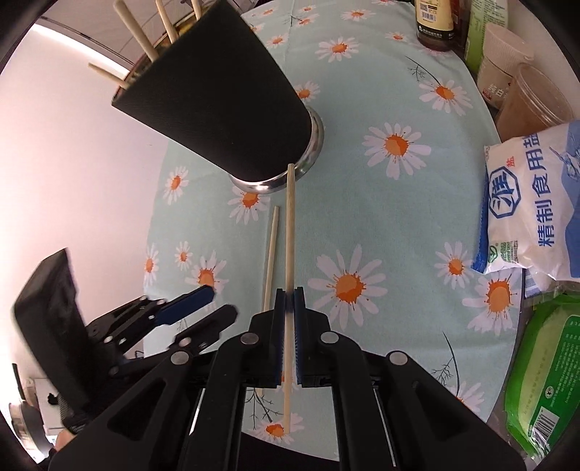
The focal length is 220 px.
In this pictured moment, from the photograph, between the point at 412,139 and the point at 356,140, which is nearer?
the point at 412,139

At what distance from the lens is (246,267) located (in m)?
0.220

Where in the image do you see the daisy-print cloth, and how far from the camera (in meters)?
(380, 225), 0.172 meters

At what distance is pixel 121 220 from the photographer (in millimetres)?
1127

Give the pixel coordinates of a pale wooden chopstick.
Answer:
[288,232]

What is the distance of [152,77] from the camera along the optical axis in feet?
0.251

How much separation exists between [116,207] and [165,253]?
1229mm

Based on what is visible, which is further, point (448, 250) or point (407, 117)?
point (407, 117)

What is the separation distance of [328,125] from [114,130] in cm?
149.7

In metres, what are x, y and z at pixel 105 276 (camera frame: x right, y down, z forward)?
(-1.130, 0.223, 1.019)

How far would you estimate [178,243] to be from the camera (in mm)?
273

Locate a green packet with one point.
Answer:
[543, 380]

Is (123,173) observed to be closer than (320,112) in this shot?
No

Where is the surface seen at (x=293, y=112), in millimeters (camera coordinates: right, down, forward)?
(4, -107, 165)

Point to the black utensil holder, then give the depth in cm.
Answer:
(225, 101), 11.5 cm

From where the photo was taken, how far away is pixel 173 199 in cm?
29.3

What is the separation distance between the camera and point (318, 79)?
220 millimetres

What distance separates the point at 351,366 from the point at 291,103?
7.18 inches

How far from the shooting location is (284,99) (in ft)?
0.488

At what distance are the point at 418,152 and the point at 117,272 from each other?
5.100 feet

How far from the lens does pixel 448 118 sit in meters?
0.150
